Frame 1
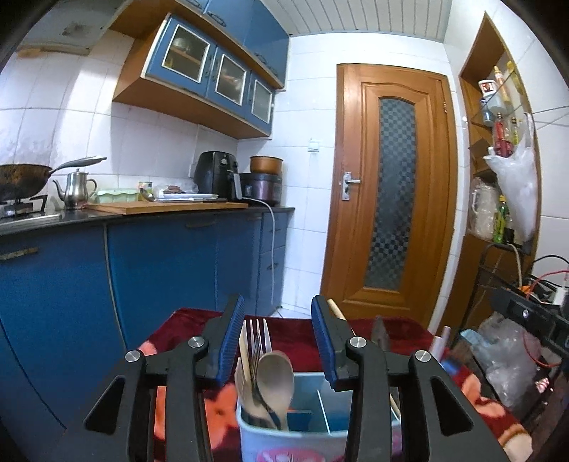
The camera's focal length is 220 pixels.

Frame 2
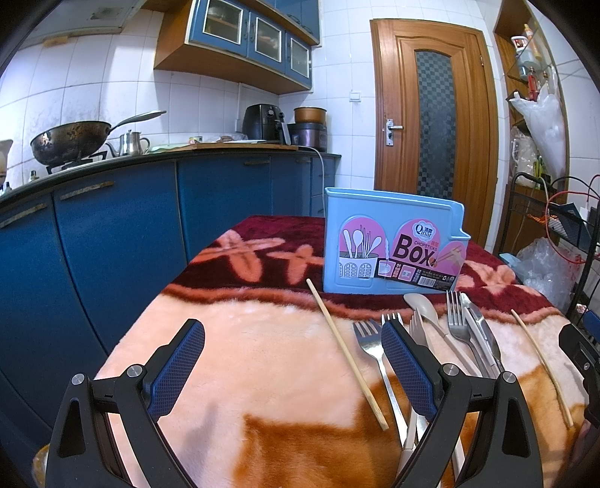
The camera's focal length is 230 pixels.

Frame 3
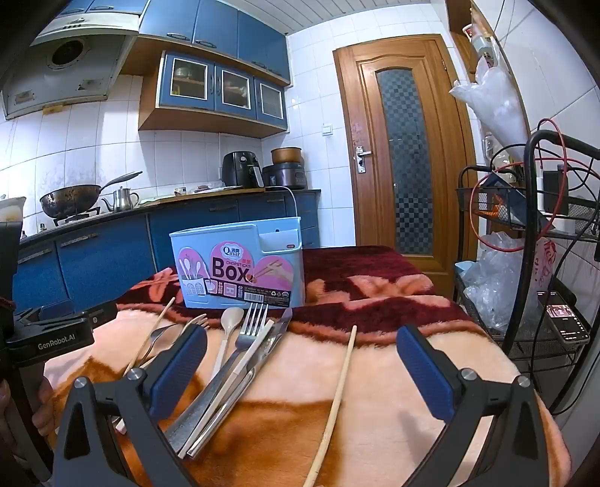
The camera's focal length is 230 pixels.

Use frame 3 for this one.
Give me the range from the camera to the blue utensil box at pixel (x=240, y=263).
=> 28.6 centimeters, roughly.
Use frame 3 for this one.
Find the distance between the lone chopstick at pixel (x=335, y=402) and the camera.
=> Around 13.5 centimeters.
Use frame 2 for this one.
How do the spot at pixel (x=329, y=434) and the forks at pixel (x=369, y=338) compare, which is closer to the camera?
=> The spot at pixel (x=329, y=434) is closest.
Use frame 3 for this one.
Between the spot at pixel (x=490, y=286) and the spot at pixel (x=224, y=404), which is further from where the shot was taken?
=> My answer is the spot at pixel (x=490, y=286).
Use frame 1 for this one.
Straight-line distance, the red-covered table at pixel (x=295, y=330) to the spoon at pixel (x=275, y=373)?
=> 27.4 centimeters or so.
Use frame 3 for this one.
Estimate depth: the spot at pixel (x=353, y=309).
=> It's 27.0 centimeters away.
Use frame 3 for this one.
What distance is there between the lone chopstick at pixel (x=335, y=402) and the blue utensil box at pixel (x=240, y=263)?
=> Approximately 20.4 centimeters.
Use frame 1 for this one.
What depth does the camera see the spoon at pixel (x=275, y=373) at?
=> I'd estimate 14.2 centimeters.
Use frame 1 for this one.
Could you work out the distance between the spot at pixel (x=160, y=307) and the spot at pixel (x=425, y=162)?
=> The distance is about 158.2 centimeters.
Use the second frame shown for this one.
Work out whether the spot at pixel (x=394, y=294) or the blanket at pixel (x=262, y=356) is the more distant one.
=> Probably the spot at pixel (x=394, y=294).
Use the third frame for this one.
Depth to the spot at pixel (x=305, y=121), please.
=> Roughly 155.7 centimeters from the viewpoint.
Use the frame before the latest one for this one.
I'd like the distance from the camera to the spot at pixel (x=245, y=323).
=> About 21.0 centimeters.
